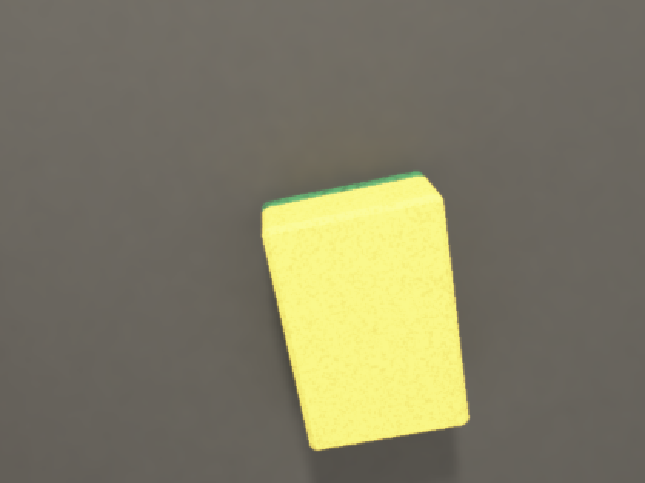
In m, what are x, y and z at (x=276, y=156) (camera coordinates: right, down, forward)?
(-0.017, -0.030, 0.245)

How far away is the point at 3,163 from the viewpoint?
0.24m

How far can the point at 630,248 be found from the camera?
270 millimetres

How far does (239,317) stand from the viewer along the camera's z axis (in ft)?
0.88

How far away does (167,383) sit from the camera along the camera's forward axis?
275mm

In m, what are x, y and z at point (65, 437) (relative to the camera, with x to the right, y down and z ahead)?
(-0.110, 0.084, 0.280)

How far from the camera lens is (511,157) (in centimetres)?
25.3

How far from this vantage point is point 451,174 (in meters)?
0.25

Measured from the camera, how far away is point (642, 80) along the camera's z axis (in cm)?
24.7

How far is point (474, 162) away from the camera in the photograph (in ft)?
0.83
